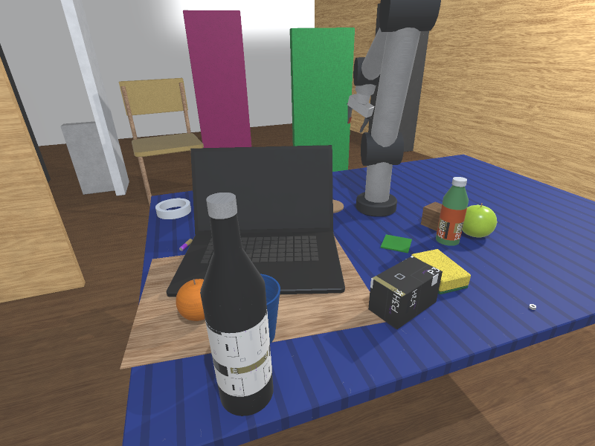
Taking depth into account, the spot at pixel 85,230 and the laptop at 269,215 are 1.880 m apart.
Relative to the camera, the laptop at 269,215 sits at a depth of 0.879 m.
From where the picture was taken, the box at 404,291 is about 0.570 m away.
